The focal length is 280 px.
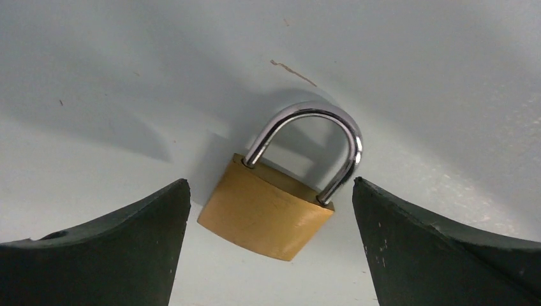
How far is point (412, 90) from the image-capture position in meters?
0.13

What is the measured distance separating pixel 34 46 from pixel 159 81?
0.06m

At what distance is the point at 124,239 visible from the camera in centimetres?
8.3

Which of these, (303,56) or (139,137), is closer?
(303,56)

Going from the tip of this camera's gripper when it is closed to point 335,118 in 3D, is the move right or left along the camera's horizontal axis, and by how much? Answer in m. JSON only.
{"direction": "right", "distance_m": 0.033}

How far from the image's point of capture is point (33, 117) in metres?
0.15

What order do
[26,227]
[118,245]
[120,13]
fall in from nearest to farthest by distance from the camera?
1. [118,245]
2. [120,13]
3. [26,227]

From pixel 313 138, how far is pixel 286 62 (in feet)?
0.14

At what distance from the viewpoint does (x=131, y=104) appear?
0.464ft

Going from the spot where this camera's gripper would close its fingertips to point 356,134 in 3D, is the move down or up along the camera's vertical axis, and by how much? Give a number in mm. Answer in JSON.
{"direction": "up", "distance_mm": 27}

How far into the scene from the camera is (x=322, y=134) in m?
0.15

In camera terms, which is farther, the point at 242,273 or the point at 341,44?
the point at 242,273

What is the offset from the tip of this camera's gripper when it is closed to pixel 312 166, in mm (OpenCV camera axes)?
(23, -10, 7)

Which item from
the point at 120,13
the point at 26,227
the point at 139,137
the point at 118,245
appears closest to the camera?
the point at 118,245

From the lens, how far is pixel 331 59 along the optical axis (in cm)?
12.8

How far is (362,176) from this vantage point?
0.16 m

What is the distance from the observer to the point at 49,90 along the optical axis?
5.49 inches

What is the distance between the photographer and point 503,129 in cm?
14.2

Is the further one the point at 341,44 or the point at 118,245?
the point at 341,44

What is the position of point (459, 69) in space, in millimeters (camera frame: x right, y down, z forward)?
(88, -40, 128)

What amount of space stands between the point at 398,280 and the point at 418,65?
0.10 metres

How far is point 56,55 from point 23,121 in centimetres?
4.7

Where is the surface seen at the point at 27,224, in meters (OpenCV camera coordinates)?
(-0.168, 0.048, 0.186)

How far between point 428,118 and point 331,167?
5.6 centimetres

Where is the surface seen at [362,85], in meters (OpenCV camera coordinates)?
(0.044, -0.034, 0.133)

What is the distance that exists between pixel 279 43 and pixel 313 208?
3.46 inches

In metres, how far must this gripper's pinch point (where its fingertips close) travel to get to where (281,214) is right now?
0.02
